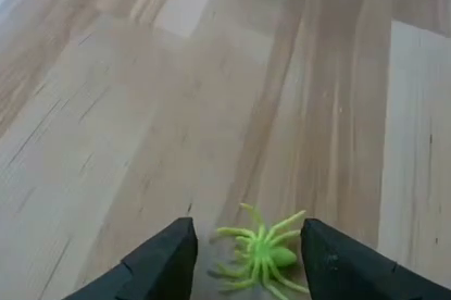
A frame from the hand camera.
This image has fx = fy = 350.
Need the vertical delta between the gripper's pointing axis and the yellow-green spider at (259, 260) in end-effector coordinates. Nudge it 8 millimeters down.
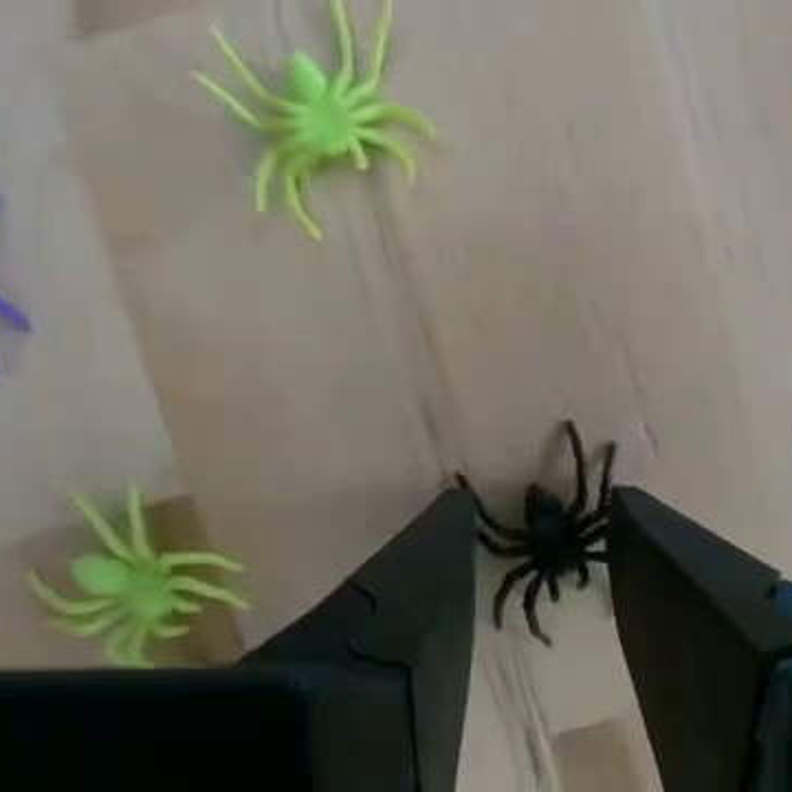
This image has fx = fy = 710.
Need the vertical delta between the gripper's pointing axis and the black spider at (542, 535) in end-effector coordinates. Nudge it 5 millimeters down.
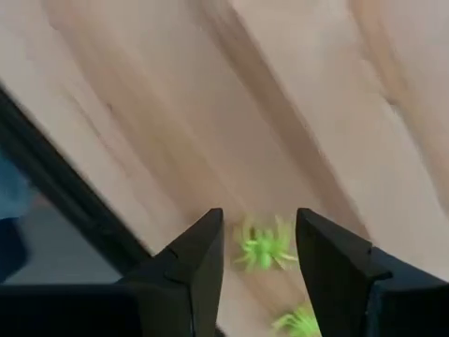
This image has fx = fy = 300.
Need the vertical delta between the gripper's pointing axis and the yellow-green spider at (259, 248) in end-effector coordinates. Nudge it 35 millimeters down.
